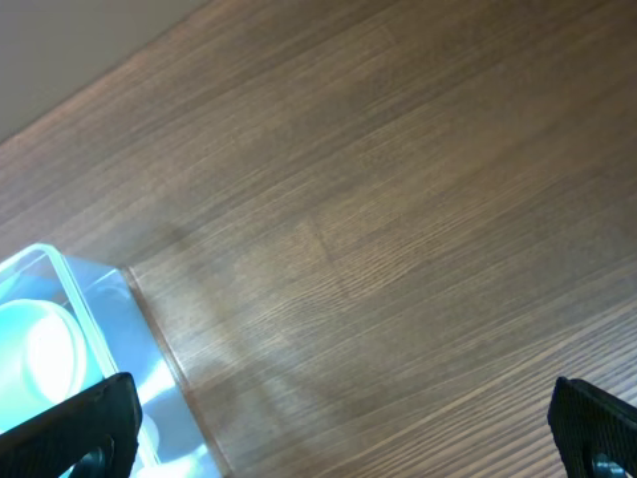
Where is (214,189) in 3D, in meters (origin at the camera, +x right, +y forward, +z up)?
(-0.109, 0.468, 0.053)

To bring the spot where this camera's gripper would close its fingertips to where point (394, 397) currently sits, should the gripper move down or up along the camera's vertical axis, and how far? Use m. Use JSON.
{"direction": "down", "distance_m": 0.110}

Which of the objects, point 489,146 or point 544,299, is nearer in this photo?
point 544,299

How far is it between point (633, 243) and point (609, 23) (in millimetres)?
218

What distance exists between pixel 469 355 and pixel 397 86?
0.273 m

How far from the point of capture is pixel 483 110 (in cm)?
41.0

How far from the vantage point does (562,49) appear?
40.0cm

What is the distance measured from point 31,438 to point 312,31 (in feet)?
1.576

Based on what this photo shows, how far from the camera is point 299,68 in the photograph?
467 mm

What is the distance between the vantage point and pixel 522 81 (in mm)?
405

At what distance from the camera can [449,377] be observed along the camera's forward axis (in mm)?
377

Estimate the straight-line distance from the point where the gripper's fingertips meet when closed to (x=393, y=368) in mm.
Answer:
314

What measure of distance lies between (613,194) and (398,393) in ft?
0.874

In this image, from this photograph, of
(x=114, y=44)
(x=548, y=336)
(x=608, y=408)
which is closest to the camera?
(x=608, y=408)

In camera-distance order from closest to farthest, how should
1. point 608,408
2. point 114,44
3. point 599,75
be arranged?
point 608,408 → point 599,75 → point 114,44

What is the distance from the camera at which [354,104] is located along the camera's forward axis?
445 millimetres

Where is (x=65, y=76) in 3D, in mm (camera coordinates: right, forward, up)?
(-287, 513, 186)

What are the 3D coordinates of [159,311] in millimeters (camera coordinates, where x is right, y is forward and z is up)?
(-162, 459, -75)

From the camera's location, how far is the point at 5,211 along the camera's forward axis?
530 mm

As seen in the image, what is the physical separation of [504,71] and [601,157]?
4.91 inches

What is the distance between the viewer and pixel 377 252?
16.23 inches

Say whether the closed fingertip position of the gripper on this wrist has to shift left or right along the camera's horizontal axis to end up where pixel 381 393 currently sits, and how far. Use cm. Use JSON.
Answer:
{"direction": "right", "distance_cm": 5.0}

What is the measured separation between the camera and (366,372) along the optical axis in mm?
396

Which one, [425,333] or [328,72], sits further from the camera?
[328,72]

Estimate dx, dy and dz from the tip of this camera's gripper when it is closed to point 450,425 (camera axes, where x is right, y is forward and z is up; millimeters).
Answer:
(109, 276, -130)

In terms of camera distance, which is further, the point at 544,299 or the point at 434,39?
the point at 434,39

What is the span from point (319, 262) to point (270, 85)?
0.663 ft
